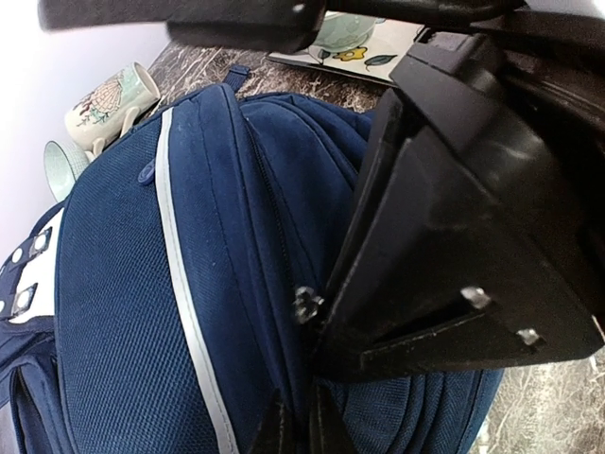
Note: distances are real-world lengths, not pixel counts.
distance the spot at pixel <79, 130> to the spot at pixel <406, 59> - 0.483 metres
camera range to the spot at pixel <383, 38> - 0.288 metres
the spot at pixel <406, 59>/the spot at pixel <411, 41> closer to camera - the spot at pixel <406, 59>
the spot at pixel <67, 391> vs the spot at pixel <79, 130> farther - the spot at pixel <79, 130>
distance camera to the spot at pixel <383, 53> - 0.277 metres
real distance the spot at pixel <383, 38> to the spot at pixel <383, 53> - 0.029 metres
